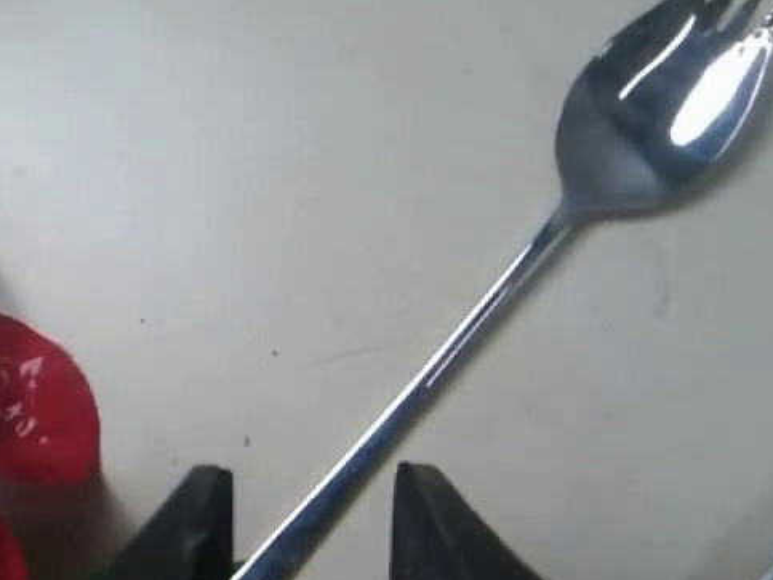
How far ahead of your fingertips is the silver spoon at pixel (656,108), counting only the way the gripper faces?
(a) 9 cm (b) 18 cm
(a) 9 cm
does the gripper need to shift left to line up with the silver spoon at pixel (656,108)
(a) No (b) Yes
(a) No
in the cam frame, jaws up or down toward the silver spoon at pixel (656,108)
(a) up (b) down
(a) up
